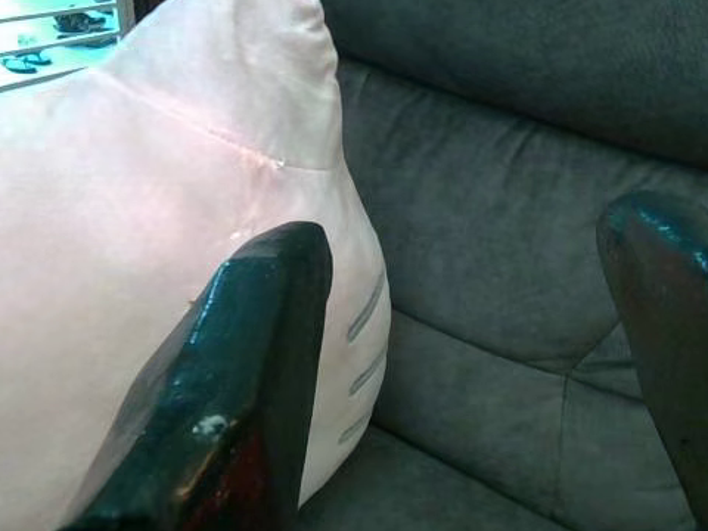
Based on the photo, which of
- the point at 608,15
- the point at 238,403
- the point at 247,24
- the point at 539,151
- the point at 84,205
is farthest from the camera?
the point at 539,151

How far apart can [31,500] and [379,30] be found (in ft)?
1.311

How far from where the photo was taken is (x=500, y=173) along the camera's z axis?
1.525ft

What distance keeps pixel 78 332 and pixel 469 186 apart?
0.319 meters

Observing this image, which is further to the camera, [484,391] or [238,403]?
[484,391]

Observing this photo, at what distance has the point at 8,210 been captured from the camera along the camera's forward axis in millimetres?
241

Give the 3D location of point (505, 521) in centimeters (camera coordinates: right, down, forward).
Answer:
(12.3, 20.8, 49.0)

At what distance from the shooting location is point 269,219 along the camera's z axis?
310mm

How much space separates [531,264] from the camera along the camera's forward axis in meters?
0.460

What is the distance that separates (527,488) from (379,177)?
0.944 ft

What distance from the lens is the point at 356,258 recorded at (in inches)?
14.69

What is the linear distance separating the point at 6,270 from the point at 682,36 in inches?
16.08

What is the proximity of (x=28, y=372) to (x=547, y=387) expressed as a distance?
37.7cm

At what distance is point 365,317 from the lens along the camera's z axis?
388 mm

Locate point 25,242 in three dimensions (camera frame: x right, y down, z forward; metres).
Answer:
(-0.132, -0.009, 0.241)

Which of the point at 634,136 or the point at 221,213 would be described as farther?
the point at 634,136

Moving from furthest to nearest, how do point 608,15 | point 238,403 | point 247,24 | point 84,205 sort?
point 608,15 → point 247,24 → point 84,205 → point 238,403

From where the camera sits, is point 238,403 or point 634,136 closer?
point 238,403

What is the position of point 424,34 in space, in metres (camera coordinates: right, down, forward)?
(0.055, -0.184, 0.460)

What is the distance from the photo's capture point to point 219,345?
62 mm

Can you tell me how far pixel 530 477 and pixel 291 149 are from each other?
0.344m

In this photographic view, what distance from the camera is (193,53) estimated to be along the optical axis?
29.2cm

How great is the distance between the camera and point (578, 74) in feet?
1.362
